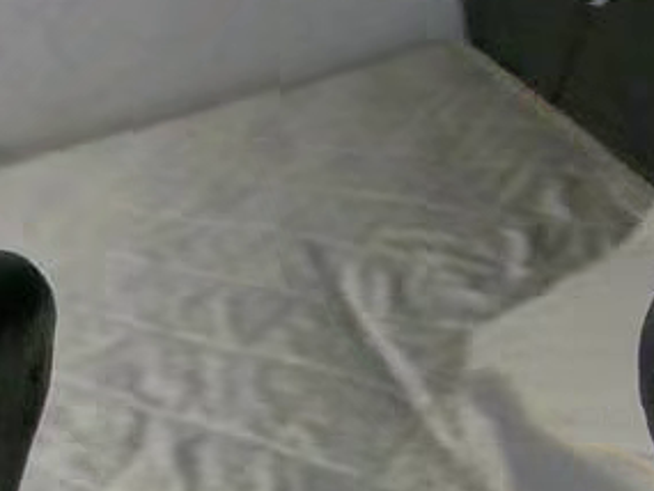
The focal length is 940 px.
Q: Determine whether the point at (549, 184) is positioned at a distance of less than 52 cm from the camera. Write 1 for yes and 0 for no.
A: 0
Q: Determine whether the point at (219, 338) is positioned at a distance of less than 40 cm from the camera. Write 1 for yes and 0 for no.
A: 0
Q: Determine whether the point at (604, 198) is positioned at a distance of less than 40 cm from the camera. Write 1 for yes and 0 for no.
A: 0
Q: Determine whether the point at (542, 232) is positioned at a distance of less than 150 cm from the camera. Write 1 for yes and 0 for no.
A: 1
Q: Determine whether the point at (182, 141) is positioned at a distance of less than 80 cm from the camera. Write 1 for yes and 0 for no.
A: 0
